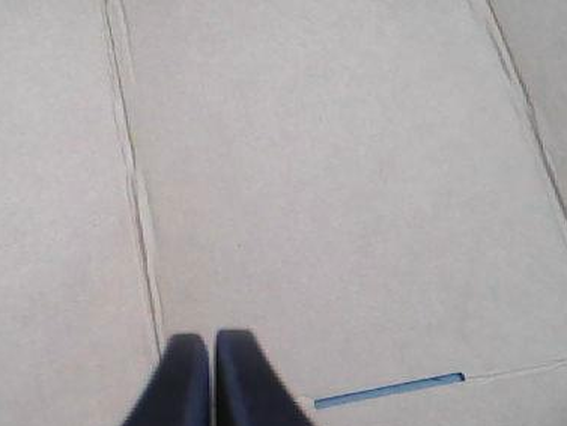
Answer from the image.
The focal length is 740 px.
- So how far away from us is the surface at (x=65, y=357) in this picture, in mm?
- Looks like 281 mm.
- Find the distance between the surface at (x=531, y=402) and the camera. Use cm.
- It's 29.1 cm away.
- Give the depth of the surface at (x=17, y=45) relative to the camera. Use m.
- The depth is 0.325 m.
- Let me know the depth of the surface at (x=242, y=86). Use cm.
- I'd say 32.9 cm.
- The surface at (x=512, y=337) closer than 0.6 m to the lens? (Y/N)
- Y.
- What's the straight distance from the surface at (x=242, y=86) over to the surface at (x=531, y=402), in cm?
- They're about 17.1 cm apart.
